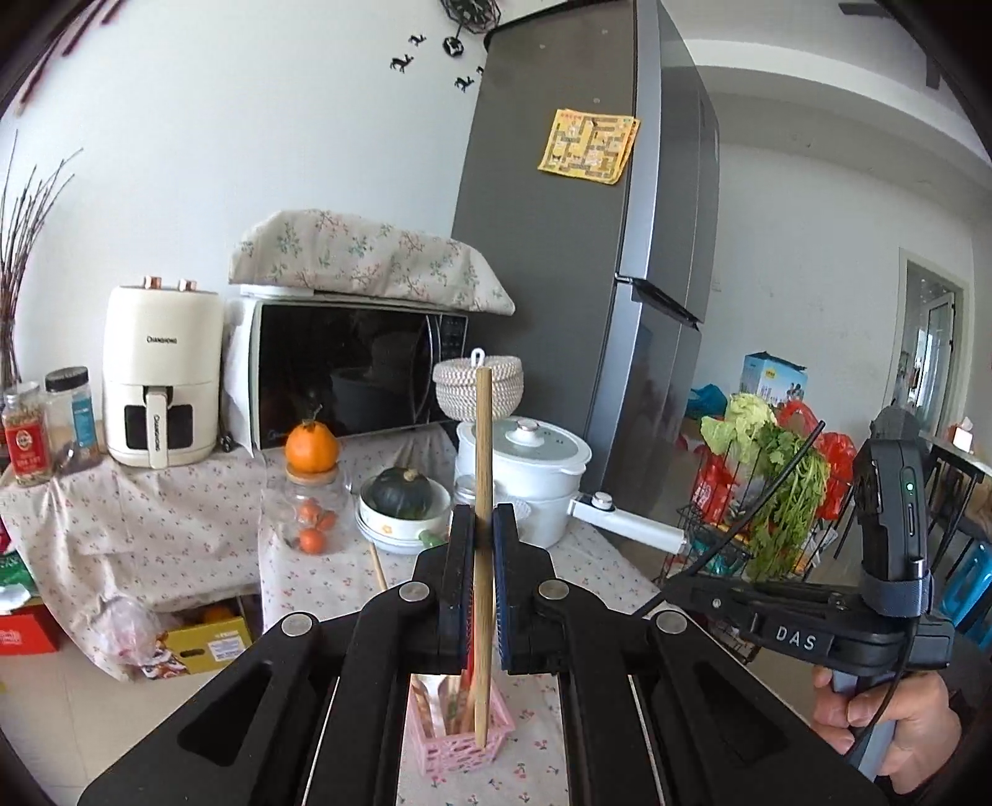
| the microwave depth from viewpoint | 63 cm |
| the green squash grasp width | 11 cm |
